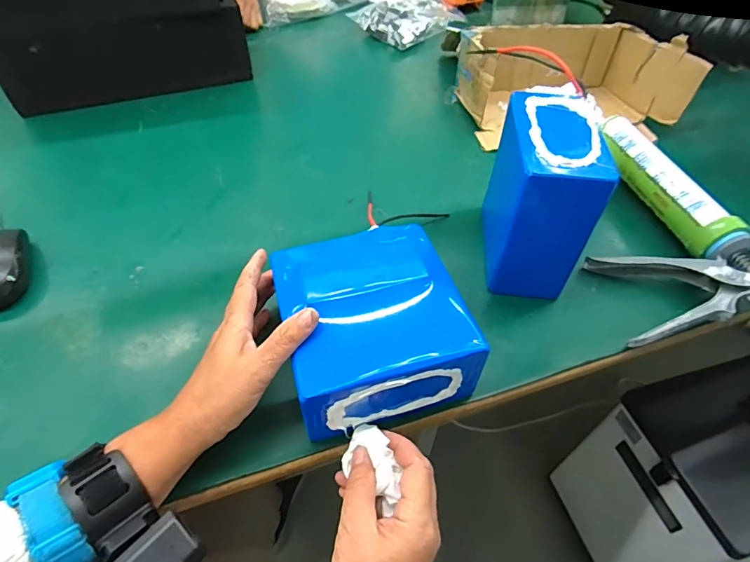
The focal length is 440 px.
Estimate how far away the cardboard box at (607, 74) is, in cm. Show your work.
Edge pixels: (455, 88), (710, 70)
Physical size ≈ 38.0 cm
Size in pixels = sqrt((710 - 455)^2 + (88 - 70)^2) = 256 px
Distance from the camera = focal length * physical size / size in pixels = 440 * 38.0 / 256 = 65.3 cm
